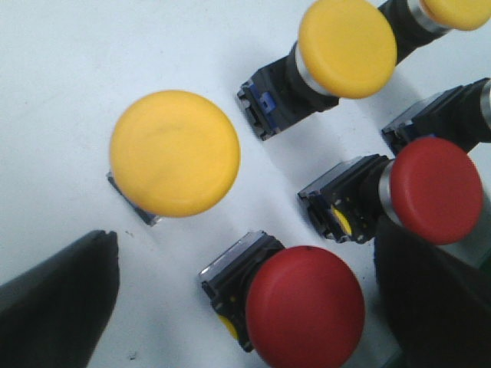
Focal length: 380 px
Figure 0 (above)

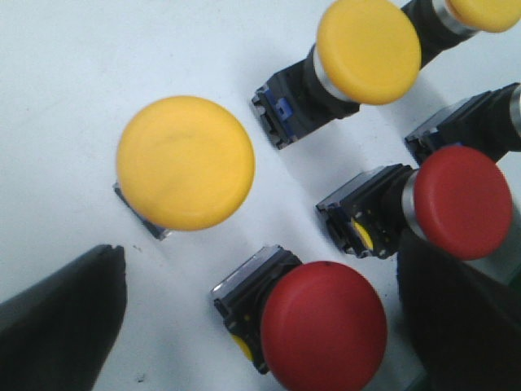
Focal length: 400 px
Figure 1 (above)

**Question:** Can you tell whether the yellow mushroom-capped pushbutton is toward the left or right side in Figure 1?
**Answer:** right

